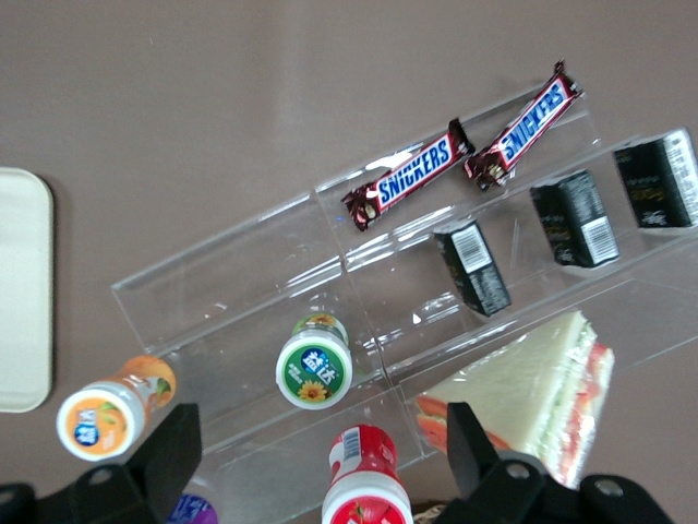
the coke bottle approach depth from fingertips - No coke bottle in view
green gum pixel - <314, 369>
